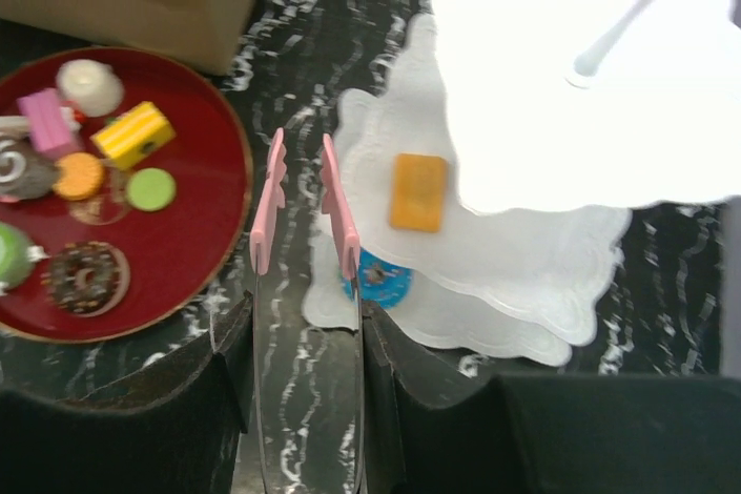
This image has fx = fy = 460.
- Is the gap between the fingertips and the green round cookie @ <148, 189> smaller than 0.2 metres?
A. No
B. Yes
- A
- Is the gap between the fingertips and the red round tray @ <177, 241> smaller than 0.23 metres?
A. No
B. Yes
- A
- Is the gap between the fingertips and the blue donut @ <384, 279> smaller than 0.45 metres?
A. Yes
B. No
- A
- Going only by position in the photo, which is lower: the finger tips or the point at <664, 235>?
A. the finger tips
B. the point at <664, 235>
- A
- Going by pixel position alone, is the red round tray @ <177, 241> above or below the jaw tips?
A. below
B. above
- B
